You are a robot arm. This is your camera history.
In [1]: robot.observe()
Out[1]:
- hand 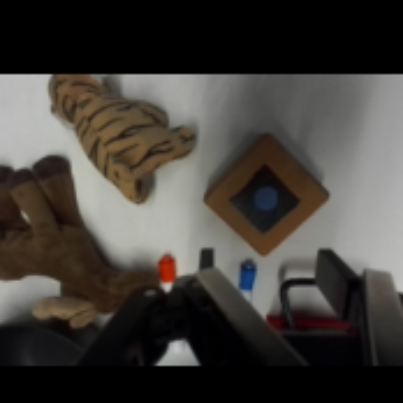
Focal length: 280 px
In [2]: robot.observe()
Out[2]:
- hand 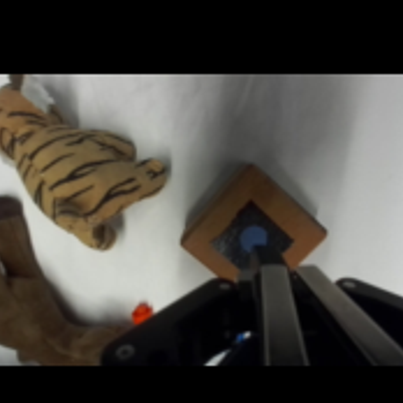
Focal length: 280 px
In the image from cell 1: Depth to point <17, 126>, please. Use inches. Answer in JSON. {"result_in": 12.4}
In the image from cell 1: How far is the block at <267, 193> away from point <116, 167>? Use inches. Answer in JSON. {"result_in": 5.4}
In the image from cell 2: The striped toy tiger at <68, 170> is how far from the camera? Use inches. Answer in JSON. {"result_in": 7.4}
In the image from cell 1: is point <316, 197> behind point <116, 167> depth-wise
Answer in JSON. {"result": true}
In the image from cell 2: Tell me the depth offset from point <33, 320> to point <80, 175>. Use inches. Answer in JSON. {"result_in": -1.9}
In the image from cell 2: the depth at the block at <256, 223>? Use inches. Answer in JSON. {"result_in": 8.7}
